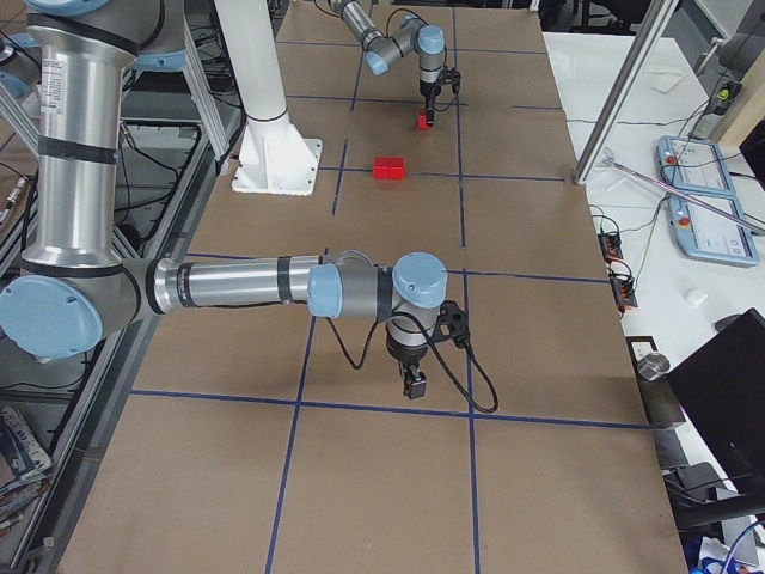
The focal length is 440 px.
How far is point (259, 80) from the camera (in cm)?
117.7
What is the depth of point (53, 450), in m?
1.646
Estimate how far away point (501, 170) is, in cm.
148.5
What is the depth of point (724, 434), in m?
0.881
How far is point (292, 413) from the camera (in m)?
1.010
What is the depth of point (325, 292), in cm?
60.3
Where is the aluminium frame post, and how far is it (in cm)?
(656, 19), 101.9 cm
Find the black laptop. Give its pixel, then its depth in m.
(722, 388), 0.856 m
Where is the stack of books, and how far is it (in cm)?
(25, 470), 152.1 cm
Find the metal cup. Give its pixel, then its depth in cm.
(653, 365), 108.9 cm
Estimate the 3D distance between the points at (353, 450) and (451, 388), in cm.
26.8
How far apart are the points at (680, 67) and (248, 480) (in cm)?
244.7
